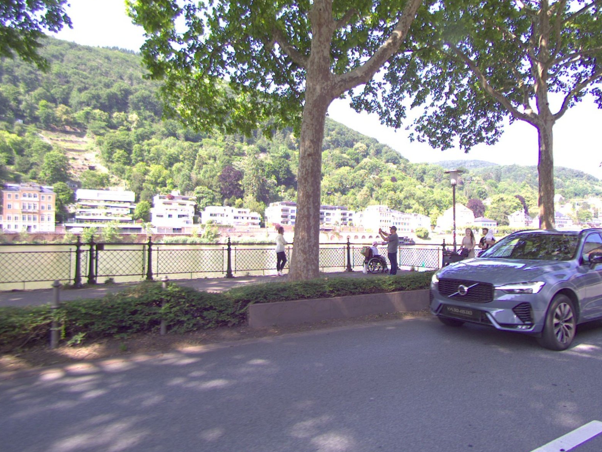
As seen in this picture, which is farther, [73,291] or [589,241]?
[73,291]

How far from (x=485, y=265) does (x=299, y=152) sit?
4675 millimetres

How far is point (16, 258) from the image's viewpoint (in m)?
9.21

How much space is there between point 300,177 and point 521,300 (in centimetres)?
503

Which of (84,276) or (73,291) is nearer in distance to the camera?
(73,291)

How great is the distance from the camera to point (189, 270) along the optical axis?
12052 mm

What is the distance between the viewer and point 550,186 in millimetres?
13769

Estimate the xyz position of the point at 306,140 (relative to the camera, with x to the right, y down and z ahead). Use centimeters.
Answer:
(13, -189, 865)

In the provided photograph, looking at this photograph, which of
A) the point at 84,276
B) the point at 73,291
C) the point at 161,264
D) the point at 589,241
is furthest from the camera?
the point at 161,264

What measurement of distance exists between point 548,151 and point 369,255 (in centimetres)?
739

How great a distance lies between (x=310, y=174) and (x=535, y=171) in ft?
32.7

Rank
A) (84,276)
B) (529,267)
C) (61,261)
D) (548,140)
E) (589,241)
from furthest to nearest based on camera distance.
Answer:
(548,140) > (84,276) > (61,261) > (589,241) > (529,267)

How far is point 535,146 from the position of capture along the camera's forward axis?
13791mm

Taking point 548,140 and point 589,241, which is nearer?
point 589,241

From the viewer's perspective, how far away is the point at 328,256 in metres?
14.8

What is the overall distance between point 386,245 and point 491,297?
7753 mm

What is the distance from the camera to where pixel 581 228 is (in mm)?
6478

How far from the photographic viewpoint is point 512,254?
6.57m

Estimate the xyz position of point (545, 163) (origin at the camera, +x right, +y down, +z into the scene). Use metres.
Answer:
(8.84, -2.18, 13.59)

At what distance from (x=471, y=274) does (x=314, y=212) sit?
390 cm

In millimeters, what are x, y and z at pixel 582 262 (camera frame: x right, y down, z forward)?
(4256, 527, 5663)

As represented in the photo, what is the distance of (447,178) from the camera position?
44.7ft

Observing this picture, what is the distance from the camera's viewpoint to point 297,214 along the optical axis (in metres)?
8.80
